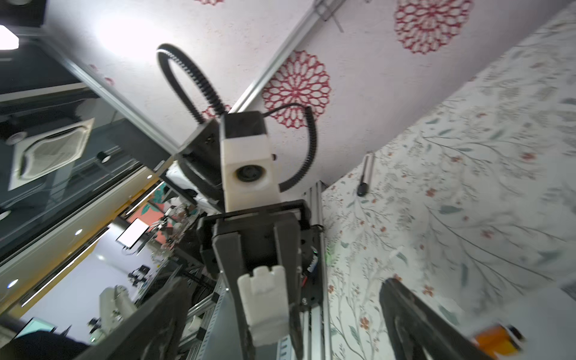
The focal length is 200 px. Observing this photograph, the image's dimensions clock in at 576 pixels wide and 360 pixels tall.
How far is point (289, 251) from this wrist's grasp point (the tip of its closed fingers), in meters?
0.055

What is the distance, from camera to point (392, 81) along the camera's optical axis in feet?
1.859

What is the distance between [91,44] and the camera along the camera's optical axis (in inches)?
23.83

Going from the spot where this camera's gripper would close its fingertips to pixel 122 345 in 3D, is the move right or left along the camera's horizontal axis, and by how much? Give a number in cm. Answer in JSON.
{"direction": "left", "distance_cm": 4.7}

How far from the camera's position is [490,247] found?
0.830 feet

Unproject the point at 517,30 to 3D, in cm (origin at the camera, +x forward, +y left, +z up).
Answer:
(48.7, -56.2, 32.6)

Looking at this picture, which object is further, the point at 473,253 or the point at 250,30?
the point at 250,30

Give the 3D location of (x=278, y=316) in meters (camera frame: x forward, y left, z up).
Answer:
(0.126, 0.004, -0.083)

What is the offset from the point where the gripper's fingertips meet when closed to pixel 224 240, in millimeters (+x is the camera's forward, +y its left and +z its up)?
(54, 44, 5)

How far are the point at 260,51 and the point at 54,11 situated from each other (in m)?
0.602

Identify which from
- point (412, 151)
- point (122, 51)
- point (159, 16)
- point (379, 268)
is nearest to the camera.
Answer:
point (379, 268)

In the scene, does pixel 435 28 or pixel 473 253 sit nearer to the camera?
pixel 473 253

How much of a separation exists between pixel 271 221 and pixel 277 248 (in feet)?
0.067

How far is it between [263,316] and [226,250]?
4.7 cm

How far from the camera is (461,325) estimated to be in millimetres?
229

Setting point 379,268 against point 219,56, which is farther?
point 219,56

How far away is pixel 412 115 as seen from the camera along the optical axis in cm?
60.1

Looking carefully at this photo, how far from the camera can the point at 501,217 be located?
0.868 feet

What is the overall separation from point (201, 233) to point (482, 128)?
490mm

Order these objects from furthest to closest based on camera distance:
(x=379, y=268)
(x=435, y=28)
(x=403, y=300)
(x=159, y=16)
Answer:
(x=159, y=16) > (x=435, y=28) > (x=379, y=268) > (x=403, y=300)

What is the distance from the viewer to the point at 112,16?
22.25 inches

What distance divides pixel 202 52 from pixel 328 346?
0.714m

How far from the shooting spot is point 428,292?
27.2cm

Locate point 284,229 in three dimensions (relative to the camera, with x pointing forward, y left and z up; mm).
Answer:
(157, 1, -40)

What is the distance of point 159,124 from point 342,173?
2.163 feet

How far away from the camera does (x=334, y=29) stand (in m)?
0.526

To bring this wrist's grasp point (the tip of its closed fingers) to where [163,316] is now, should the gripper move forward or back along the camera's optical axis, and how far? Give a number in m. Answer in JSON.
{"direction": "back", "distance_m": 0.018}
